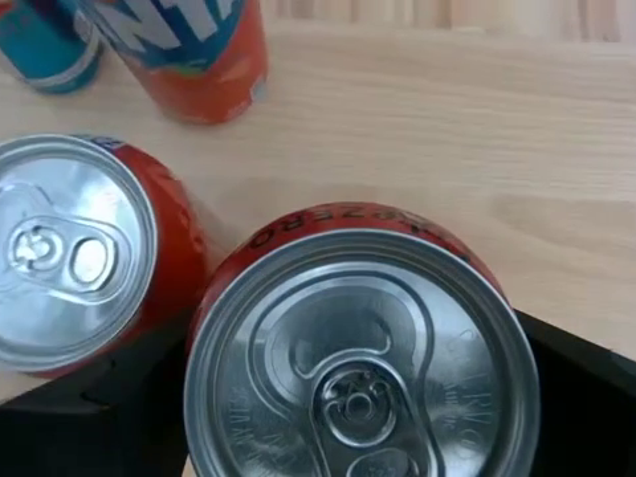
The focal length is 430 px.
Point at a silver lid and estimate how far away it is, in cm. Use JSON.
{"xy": [362, 376], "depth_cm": 7.3}
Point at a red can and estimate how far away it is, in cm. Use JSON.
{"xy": [186, 41], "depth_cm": 15.1}
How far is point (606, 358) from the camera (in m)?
0.072
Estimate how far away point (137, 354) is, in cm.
7.4
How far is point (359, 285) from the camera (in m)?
0.073
